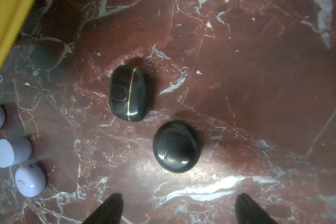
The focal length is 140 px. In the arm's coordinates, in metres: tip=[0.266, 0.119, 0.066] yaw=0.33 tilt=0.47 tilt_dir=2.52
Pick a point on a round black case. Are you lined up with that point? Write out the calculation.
Round black case: at (176, 146)
Spot straight below the gripper: (193, 166)
Gap right in the picture: about -0.013 m
Gap up in the picture: about 0.024 m
Picture right, in the arm's axes = (cos(yaw), sin(yaw)) = (cos(0.33), sin(0.33)) = (0.946, 0.324)
Picture up, in the arm's axes = (-sin(yaw), cos(yaw)) = (-0.324, 0.946)
Move = gap right * picture right + gap up * picture up = -0.013 * (0.946, 0.324) + 0.024 * (-0.324, 0.946) = (-0.020, 0.018) m
Target = tip + move = (0.266, 0.119) + (-0.020, 0.018) = (0.246, 0.137) m
Distance to move = sqrt((-0.020)^2 + 0.018^2) = 0.027 m
Lined up (within 0.02 m)? 0.027 >= 0.02, so no
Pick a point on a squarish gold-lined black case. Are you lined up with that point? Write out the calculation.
Squarish gold-lined black case: at (130, 94)
Spot straight below the gripper: (193, 166)
Gap right in the picture: about -0.058 m
Gap up in the picture: about 0.071 m
Picture right, in the arm's axes = (cos(yaw), sin(yaw)) = (cos(0.33), sin(0.33)) = (0.946, 0.324)
Picture up, in the arm's axes = (-sin(yaw), cos(yaw)) = (-0.324, 0.946)
Move = gap right * picture right + gap up * picture up = -0.058 * (0.946, 0.324) + 0.071 * (-0.324, 0.946) = (-0.078, 0.048) m
Target = tip + move = (0.266, 0.119) + (-0.078, 0.048) = (0.188, 0.167) m
Distance to move = sqrt((-0.078)^2 + 0.048^2) = 0.092 m
Lined up (within 0.02 m)? 0.092 >= 0.02, so no
